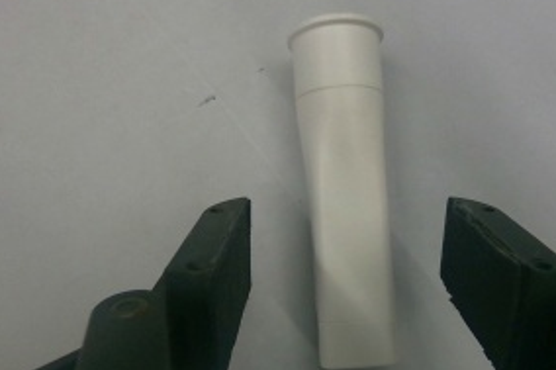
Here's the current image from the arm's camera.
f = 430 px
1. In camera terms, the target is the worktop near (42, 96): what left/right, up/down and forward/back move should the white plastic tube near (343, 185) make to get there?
0.091 metres to the left, then 0.028 metres up, then 0.017 metres forward
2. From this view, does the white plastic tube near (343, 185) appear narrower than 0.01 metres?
no
